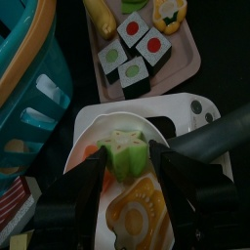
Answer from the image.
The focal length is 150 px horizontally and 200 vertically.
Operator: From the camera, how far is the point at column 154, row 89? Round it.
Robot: Somewhere near 8 in.
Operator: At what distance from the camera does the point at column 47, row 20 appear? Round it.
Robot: It's roughly 5 in from the lens.
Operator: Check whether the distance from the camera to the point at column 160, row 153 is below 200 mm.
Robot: Yes
